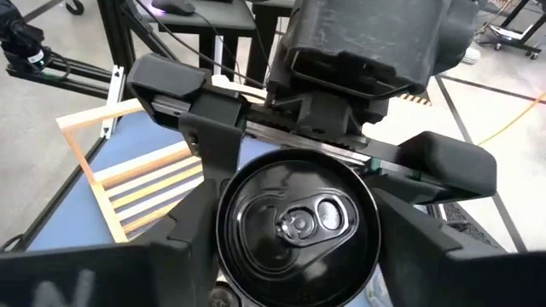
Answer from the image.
Prompt: Find the distance between the point at x=340, y=124 and the camera. Report lengths in millimeters.
Response: 153

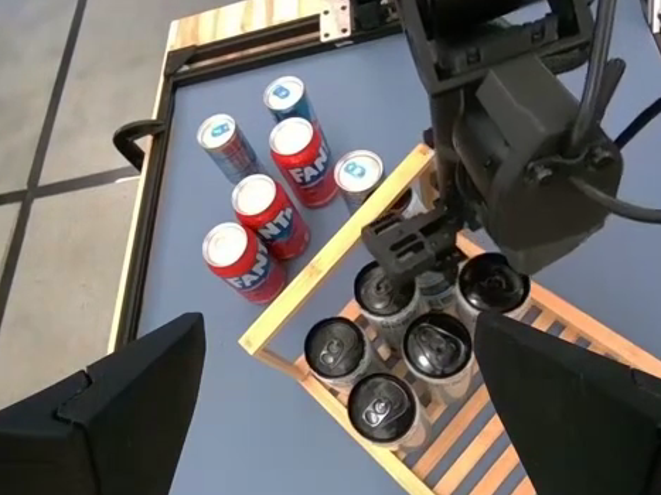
Prompt: Find the distance between the point at x=133, y=473 and the camera. Report lengths in millimeters.
Response: 69

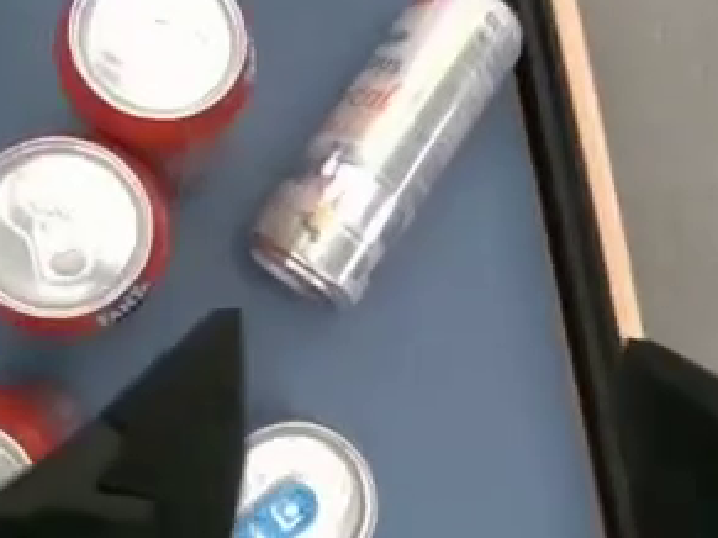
Prompt: Find the distance between the point at x=154, y=277 and the camera. Report lengths in millimeters.
Response: 242

